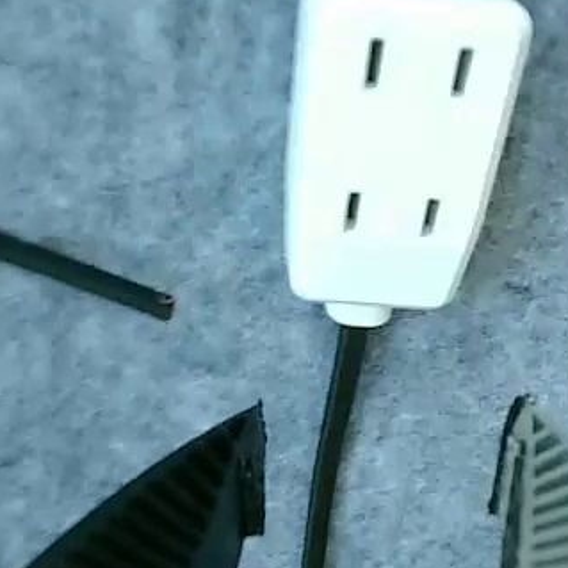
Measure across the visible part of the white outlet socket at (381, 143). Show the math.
True span ≈ 3.1 cm
Opposite edges: (287, 135), (500, 155)
Span in the image = sqrt((500 - 287)^2 + (155 - 135)^2) = 214 px
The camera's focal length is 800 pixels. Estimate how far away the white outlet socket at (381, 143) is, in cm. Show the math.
Depth = focal length * true span / span in the image = 800 * 3.1 / 214 = 11.6 cm
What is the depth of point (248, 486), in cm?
11.9
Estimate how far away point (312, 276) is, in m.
0.127
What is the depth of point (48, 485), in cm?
16.8
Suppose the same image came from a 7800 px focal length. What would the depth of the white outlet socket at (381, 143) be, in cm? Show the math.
Depth = focal length * true span / span in the image = 7800 * 3.1 / 214 = 113.0 cm
